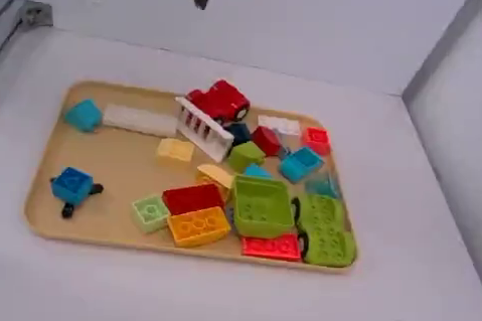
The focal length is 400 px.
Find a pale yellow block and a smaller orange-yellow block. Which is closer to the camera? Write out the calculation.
Pale yellow block: pixel (173, 149), depth ≈ 49.5 cm
Smaller orange-yellow block: pixel (195, 228), depth ≈ 42.1 cm
Comparison: 42.1 < 49.5
Answer: smaller orange-yellow block
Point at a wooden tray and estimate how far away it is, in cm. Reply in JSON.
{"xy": [117, 156], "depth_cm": 49.6}
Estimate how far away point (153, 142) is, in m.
0.523
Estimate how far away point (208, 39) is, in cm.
65.9
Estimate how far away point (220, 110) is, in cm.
54.7
